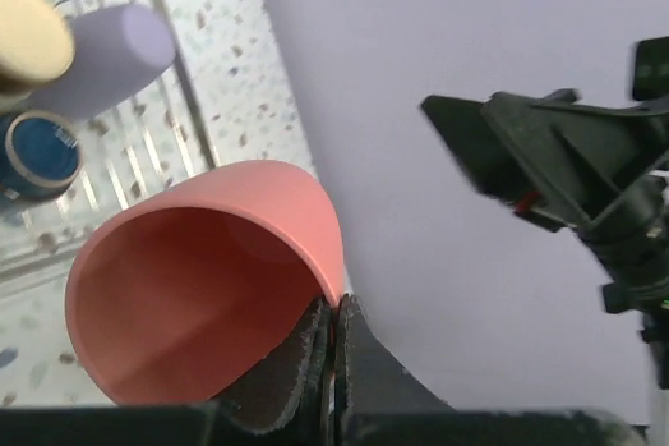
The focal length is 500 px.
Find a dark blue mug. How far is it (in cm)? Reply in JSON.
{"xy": [14, 161], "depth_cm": 30.2}
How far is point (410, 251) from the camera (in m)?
0.869
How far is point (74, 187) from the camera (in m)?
0.451
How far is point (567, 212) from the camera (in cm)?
25.0
